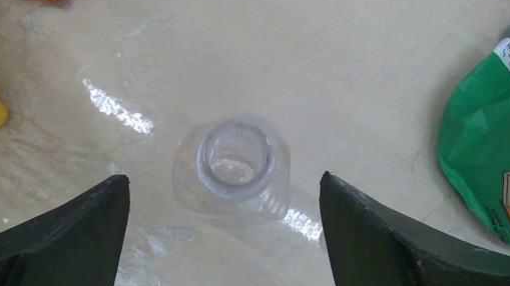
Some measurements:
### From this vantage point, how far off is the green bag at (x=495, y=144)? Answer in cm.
29.4 cm

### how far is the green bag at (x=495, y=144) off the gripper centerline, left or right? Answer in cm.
Right 20.4 cm

